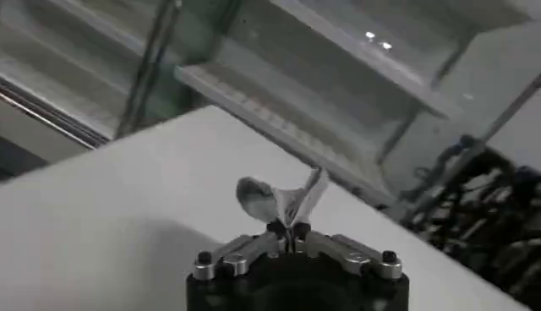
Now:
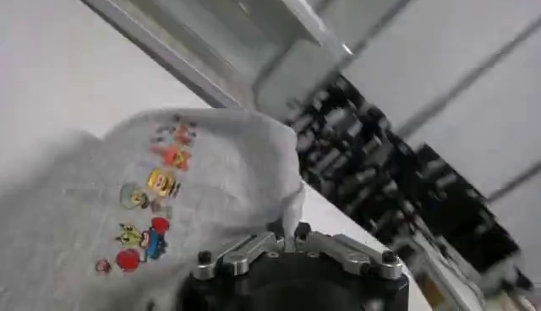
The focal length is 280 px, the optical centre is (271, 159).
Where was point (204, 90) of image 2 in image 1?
[340, 176]
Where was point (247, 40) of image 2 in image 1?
[367, 120]
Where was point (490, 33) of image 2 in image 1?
out of view
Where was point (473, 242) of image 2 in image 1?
out of view
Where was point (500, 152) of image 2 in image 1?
out of view
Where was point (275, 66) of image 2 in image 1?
[398, 139]
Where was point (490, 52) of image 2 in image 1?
out of view
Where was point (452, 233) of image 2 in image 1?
out of view
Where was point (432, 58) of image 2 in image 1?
out of view
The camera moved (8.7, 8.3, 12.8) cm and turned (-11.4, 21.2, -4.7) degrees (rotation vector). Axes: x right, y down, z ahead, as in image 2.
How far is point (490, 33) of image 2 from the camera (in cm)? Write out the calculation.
In image 1: out of view, so can't triangulate
Estimated depth ≈ 164.8 cm
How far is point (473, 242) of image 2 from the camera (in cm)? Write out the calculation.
In image 1: out of view, so can't triangulate
Estimated depth ≈ 181.9 cm
